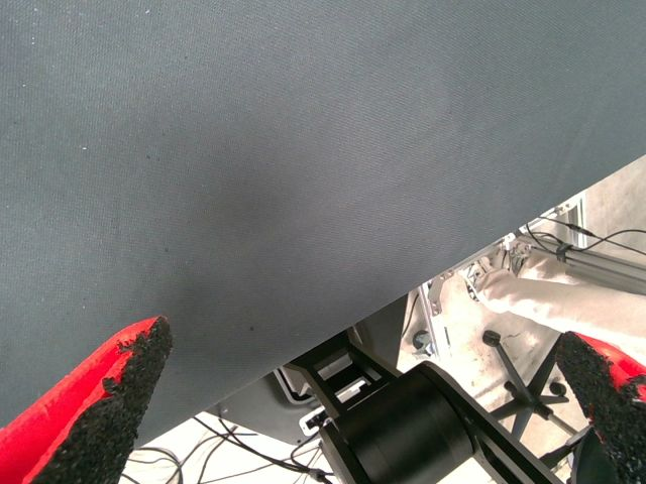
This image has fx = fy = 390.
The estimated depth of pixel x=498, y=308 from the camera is 140.8 cm.
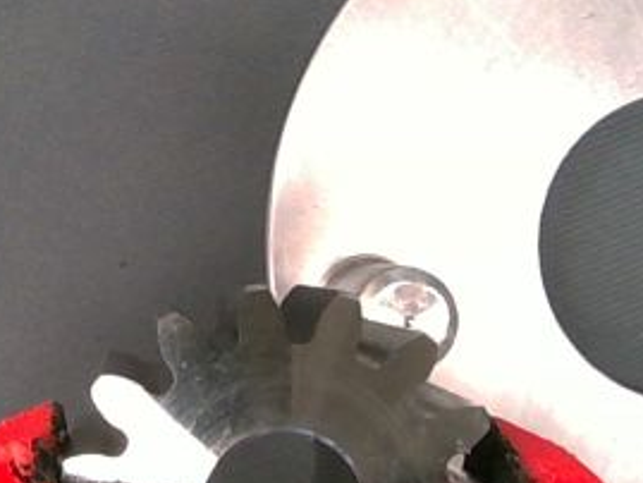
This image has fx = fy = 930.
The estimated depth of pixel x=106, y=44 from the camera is 14.7 cm.
